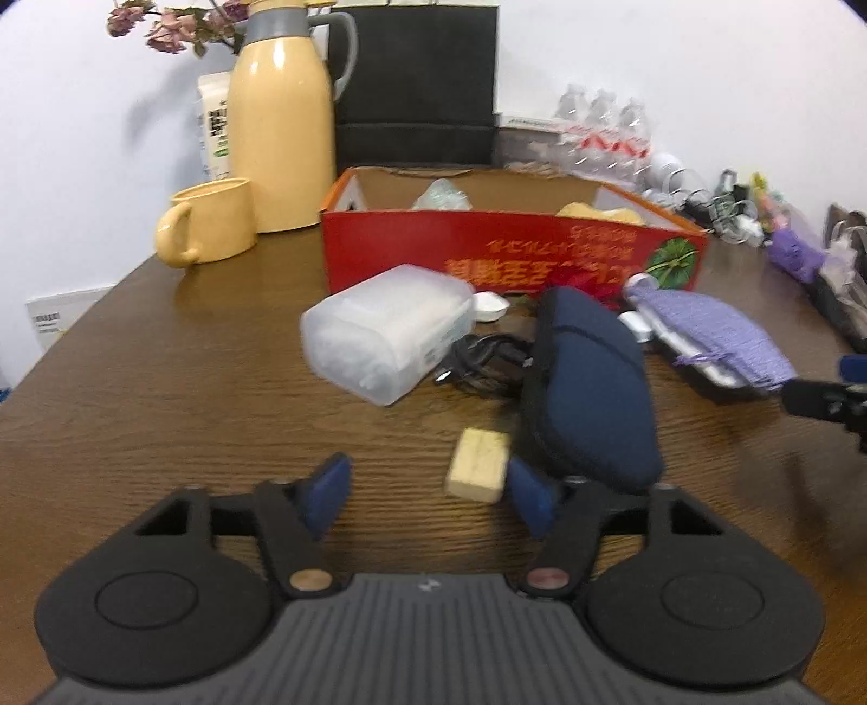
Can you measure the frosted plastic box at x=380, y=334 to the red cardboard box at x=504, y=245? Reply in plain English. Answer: They're about 13.9 cm apart.
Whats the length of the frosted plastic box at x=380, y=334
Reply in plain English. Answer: Probably 10.0 cm.
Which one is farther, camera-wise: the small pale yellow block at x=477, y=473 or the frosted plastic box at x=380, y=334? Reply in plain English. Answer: The frosted plastic box is farther.
